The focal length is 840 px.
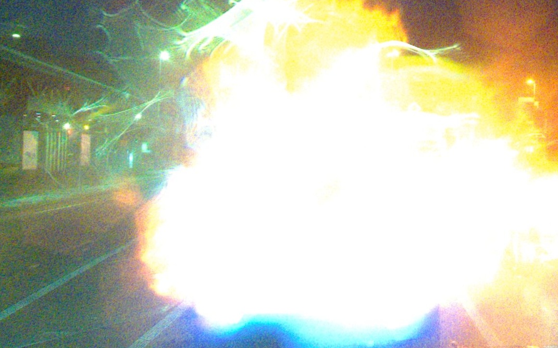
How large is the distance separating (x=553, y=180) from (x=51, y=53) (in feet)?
123

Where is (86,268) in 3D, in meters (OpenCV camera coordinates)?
(-2.43, 1.14, 11.08)

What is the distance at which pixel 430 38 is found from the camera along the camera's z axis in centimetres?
4892

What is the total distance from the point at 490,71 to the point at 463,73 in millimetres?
1572

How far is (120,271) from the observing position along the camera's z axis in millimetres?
10624

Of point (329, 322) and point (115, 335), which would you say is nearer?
point (329, 322)

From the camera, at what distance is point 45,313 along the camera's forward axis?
26.8 feet

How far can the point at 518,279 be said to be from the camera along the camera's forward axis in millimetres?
9762

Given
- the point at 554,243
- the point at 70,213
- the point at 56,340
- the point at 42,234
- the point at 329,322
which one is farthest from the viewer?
the point at 70,213

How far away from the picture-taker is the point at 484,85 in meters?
48.6

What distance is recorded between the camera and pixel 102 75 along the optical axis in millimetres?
63402

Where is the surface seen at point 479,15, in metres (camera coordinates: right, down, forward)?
(11.70, -8.86, 48.21)

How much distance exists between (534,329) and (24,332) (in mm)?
4368

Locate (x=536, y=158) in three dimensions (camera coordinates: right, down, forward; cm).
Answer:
(300, -16, 957)

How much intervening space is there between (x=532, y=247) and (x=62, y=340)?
17.9 feet

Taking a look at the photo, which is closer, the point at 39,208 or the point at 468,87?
the point at 39,208

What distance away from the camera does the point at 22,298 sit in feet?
28.8

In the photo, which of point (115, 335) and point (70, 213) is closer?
point (115, 335)

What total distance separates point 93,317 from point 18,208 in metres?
13.7

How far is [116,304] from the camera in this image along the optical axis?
8.56 m

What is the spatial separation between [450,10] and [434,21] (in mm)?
1102

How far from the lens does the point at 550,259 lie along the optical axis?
31.3 feet

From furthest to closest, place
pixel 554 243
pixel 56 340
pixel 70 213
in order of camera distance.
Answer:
1. pixel 70 213
2. pixel 554 243
3. pixel 56 340
